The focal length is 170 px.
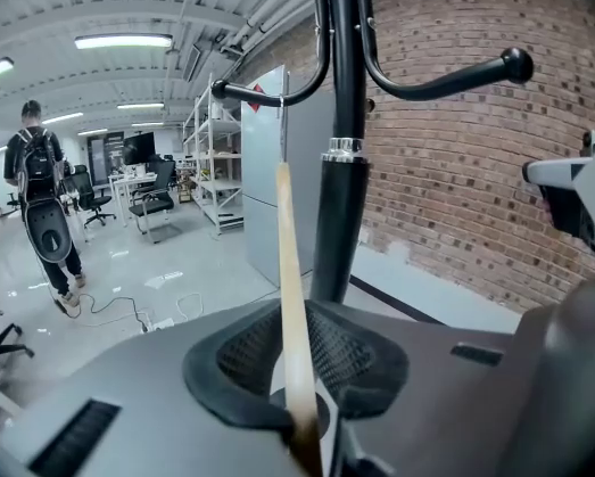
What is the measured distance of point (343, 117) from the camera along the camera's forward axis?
130 millimetres

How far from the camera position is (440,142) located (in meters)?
0.730

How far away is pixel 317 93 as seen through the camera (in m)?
0.918

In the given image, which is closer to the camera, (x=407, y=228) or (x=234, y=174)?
(x=407, y=228)

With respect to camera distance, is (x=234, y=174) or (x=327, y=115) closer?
(x=327, y=115)

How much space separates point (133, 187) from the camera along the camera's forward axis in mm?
2193

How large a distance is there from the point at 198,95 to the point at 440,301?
5503mm

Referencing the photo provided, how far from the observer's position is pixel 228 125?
186.3cm

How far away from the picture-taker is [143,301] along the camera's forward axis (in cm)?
104.1

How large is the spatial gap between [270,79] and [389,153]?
893mm

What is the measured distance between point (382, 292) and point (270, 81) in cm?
168.7

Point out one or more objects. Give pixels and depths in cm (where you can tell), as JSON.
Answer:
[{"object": "pole", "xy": [339, 204], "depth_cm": 16.0}, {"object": "hanger", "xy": [288, 296]}]

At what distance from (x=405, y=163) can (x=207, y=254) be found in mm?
1947

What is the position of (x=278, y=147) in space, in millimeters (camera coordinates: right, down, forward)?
(-109, -518, 888)

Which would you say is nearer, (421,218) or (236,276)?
(421,218)

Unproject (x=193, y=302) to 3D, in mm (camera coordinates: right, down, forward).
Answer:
(-772, 497, 1149)

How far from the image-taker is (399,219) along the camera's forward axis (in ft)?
3.486

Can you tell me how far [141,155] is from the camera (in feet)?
8.667
